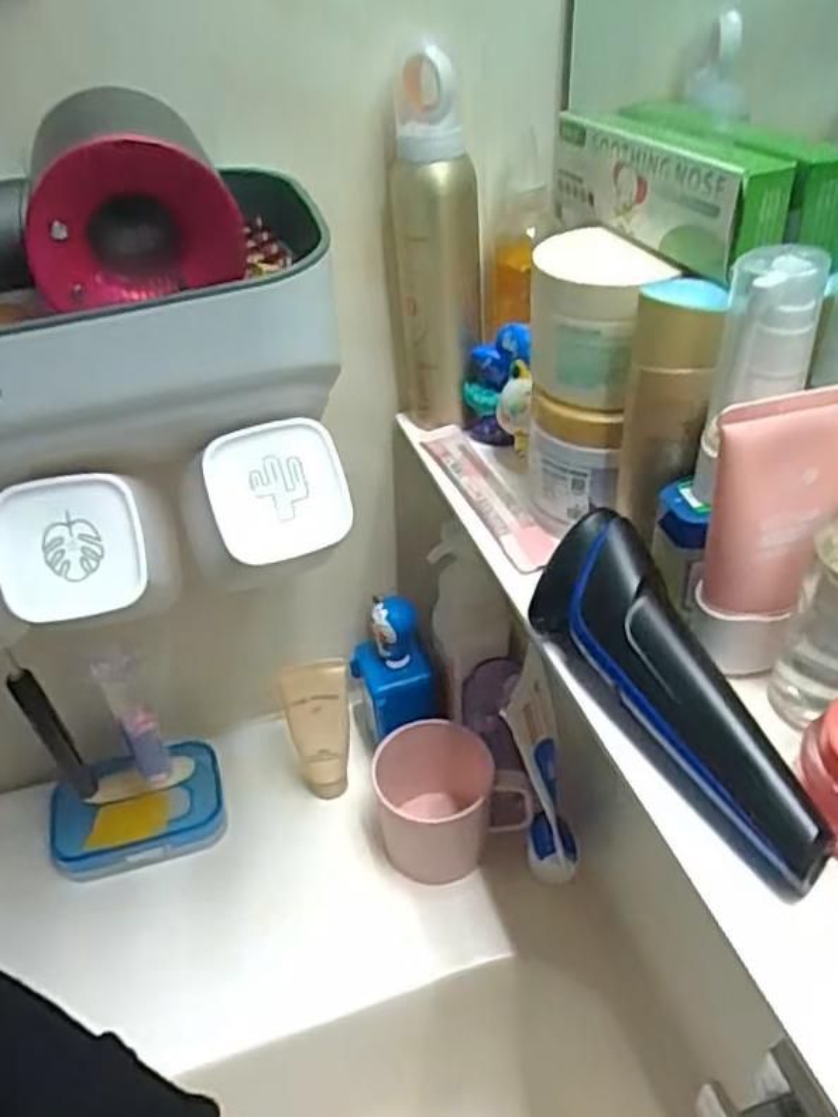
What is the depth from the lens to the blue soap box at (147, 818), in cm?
58.6
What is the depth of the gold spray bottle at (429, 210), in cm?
46.6
